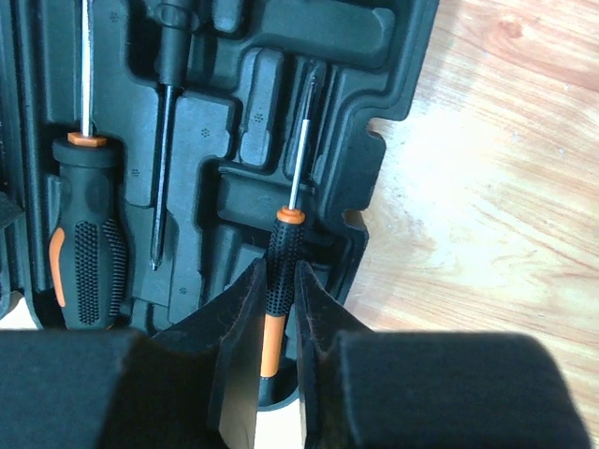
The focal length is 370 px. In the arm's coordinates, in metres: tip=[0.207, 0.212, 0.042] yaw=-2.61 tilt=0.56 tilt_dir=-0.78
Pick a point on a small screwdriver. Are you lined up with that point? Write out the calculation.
Small screwdriver: at (282, 254)
Spot straight below the gripper: (281, 269)
Error right in the picture ≈ 0.002 m
Error up in the picture ≈ 0.009 m
Picture right, in the arm's axes = (cos(yaw), sin(yaw)) = (cos(-2.61), sin(-2.61)) = (-0.862, -0.507)
Picture up, in the arm's axes = (-sin(yaw), cos(yaw)) = (0.507, -0.862)
Move = error right · picture right + error up · picture up = 0.002 · (-0.862, -0.507) + 0.009 · (0.507, -0.862) = (0.003, -0.009) m
Target = tip + move = (0.207, 0.212) + (0.003, -0.009) = (0.210, 0.203) m
Distance to move = √(0.003² + (-0.009)²) = 0.009 m
Lined up (within 0.02 m)? 0.009 < 0.02, so yes
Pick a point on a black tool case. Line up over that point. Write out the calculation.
Black tool case: at (256, 49)
Spot straight below the gripper: (281, 269)
Error right in the picture ≈ -0.009 m
Error up in the picture ≈ 0.083 m
Picture right, in the arm's axes = (cos(yaw), sin(yaw)) = (cos(-2.61), sin(-2.61)) = (-0.862, -0.507)
Picture up, in the arm's axes = (-sin(yaw), cos(yaw)) = (0.507, -0.862)
Move = error right · picture right + error up · picture up = -0.009 · (-0.862, -0.507) + 0.083 · (0.507, -0.862) = (0.050, -0.067) m
Target = tip + move = (0.207, 0.212) + (0.050, -0.067) = (0.257, 0.145) m
Distance to move = √(0.050² + (-0.067)²) = 0.084 m
Lined up before the move (within 0.02 m)? 0.084 ≥ 0.02, so no
